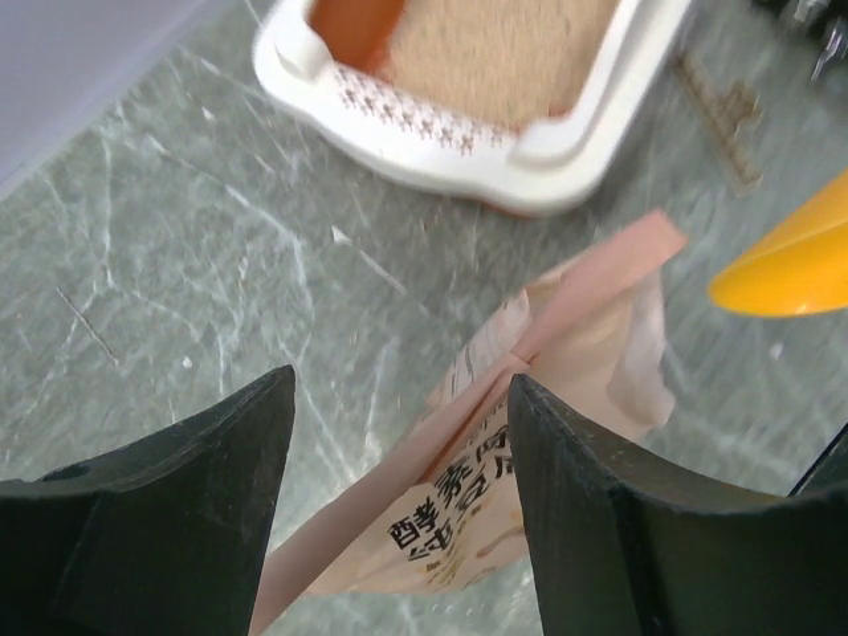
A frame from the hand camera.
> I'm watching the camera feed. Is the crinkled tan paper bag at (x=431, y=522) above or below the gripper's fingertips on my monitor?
The crinkled tan paper bag at (x=431, y=522) appears below the gripper's fingertips in the image.
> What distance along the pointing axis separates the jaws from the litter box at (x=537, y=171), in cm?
About 22.3 cm along the axis.
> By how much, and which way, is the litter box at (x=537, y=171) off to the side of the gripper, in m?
It comes to 0.081 m right.
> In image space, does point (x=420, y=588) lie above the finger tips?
No.
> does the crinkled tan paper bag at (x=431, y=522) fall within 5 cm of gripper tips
no
